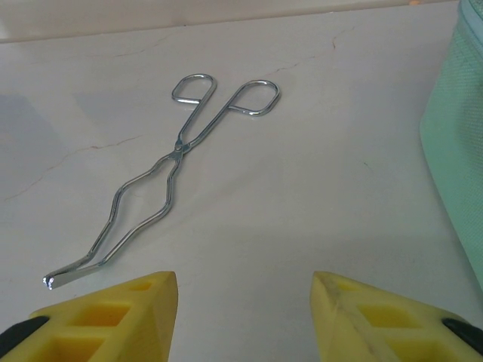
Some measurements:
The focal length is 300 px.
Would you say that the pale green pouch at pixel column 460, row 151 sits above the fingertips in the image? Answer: yep
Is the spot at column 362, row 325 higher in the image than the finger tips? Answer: nope
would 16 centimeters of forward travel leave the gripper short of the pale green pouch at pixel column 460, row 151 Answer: nope
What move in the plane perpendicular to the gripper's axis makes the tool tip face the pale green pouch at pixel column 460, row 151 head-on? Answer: 10.9 centimeters right; 1.9 centimeters up
